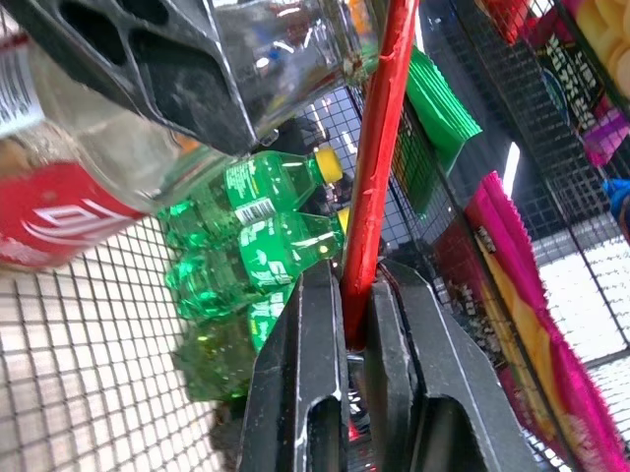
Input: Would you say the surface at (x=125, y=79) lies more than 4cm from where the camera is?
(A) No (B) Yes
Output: (B) Yes
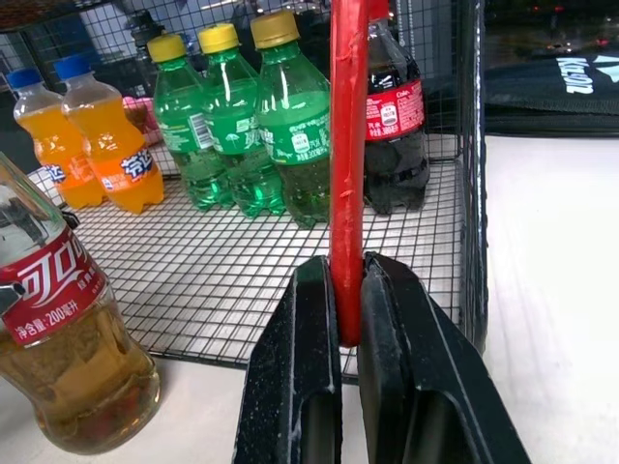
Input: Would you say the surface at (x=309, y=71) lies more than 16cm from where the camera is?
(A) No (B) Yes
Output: (B) Yes
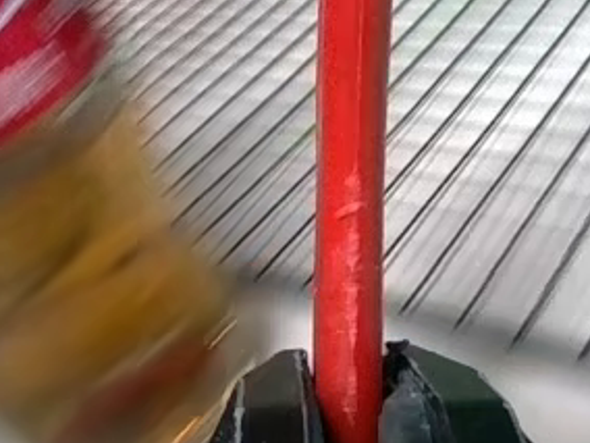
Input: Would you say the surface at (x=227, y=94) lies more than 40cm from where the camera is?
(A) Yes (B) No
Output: (B) No
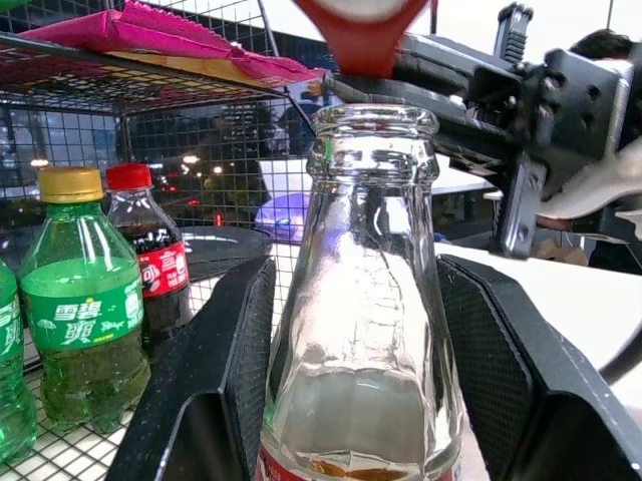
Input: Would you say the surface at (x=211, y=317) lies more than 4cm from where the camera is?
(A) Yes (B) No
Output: (A) Yes
